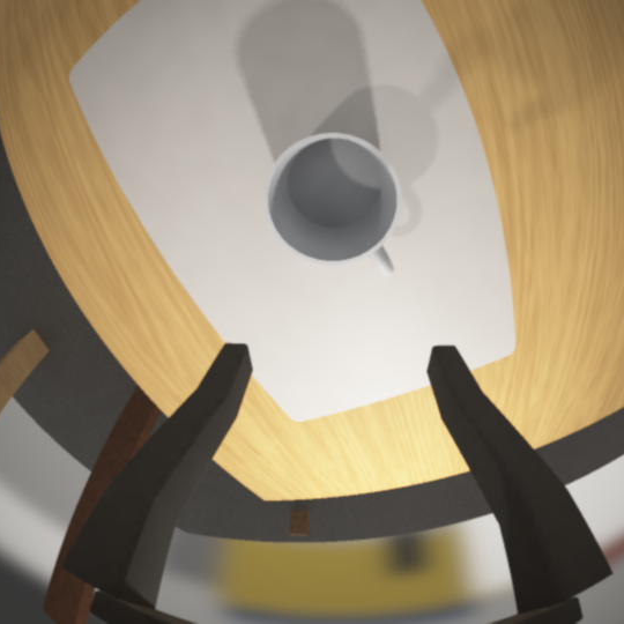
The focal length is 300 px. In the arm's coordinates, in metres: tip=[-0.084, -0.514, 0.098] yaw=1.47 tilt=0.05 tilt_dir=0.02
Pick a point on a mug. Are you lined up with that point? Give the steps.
Mug: at (334, 200)
Spot straight below the gripper: (339, 218)
Error right in the picture ≈ -0.005 m
Error up in the picture ≈ 0.017 m
Picture right, in the arm's axes = (cos(yaw), sin(yaw)) = (cos(1.47), sin(1.47)) = (0.101, 0.995)
Picture up, in the arm's axes = (-sin(yaw), cos(yaw)) = (-0.995, 0.101)
Move = error right × picture right + error up × picture up = -0.005 × (0.101, 0.995) + 0.017 × (-0.995, 0.101) = (-0.017, -0.003) m
New position = tip + move = (-0.084, -0.514) + (-0.017, -0.003) = (-0.101, -0.517) m
Distance to move = √((-0.017)² + (-0.003)²) = 0.017 m
Lined up (within 0.02 m)? 0.017 < 0.02, so yes
